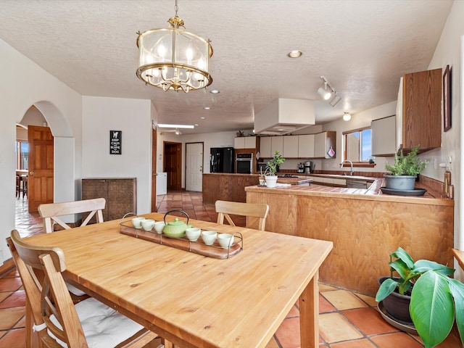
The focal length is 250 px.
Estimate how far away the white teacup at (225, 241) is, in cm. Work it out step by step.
Edge pixels: (217, 240), (234, 240)
Real size ≈ 7.9 cm
Apparent size = 234 − 217 = 17 px
Depth = focal length × real size ÷ apparent size = 250 × 7.9 ÷ 17 = 116.2 cm
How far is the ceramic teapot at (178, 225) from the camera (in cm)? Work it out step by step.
Edge pixels: (163, 226), (191, 226)
Real size ≈ 15.4 cm
Apparent size = 191 − 163 = 28 px
Depth = focal length × real size ÷ apparent size = 250 × 15.4 ÷ 28 = 137.5 cm
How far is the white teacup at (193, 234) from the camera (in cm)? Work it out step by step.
Edge pixels: (185, 234), (200, 234)
Real size ≈ 8.0 cm
Apparent size = 200 − 185 = 15 px
Depth = focal length × real size ÷ apparent size = 250 × 8.0 ÷ 15 = 133.3 cm
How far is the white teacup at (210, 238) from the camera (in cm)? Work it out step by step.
Edge pixels: (201, 235), (217, 235)
Real size ≈ 8.1 cm
Apparent size = 217 − 201 = 16 px
Depth = focal length × real size ÷ apparent size = 250 × 8.1 ÷ 16 = 126.6 cm
